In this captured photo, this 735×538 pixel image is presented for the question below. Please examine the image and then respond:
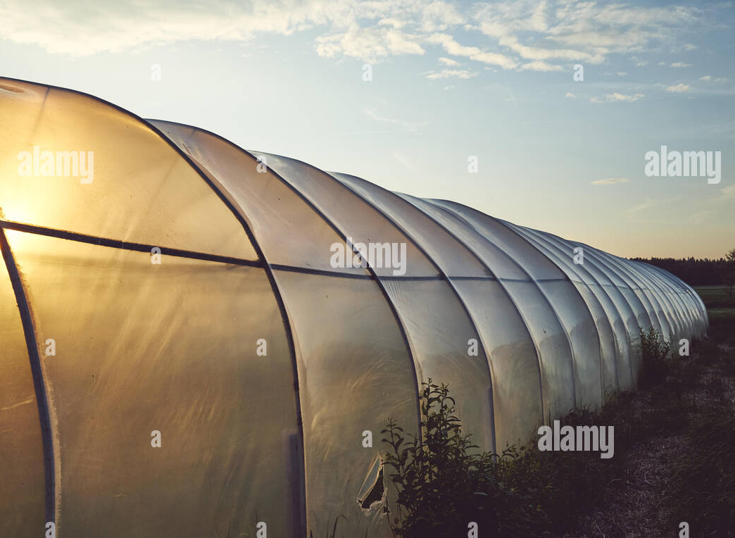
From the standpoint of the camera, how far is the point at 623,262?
25.1m

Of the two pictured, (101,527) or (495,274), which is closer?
(101,527)

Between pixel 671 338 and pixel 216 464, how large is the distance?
20.9 meters

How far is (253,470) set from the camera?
3951mm

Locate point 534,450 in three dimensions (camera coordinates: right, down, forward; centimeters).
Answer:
(218, 237, 742)

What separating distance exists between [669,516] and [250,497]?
15.9 ft

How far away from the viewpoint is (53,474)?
10.1 ft

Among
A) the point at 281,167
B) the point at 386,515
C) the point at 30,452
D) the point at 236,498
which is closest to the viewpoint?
the point at 30,452

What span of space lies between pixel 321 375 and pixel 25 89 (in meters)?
3.18

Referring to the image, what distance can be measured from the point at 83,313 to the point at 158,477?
110cm

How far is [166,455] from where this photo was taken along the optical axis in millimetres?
3538

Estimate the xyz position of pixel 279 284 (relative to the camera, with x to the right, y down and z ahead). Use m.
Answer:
(-0.71, 0.12, 4.65)

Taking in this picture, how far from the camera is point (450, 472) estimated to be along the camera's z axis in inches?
201

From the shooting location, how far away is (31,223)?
342 cm

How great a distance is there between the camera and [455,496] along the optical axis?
494 cm

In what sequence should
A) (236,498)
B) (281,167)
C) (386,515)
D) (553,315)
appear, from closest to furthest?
(236,498), (386,515), (281,167), (553,315)

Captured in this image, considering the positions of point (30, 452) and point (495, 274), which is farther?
point (495, 274)

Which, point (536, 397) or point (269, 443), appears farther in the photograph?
point (536, 397)

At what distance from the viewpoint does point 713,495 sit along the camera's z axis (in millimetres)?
6413

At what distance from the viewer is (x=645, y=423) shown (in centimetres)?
970

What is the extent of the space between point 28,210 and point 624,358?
1261 cm

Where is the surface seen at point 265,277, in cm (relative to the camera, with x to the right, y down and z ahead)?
(-81, 7, 458)

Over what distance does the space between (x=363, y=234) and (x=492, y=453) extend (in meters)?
2.88
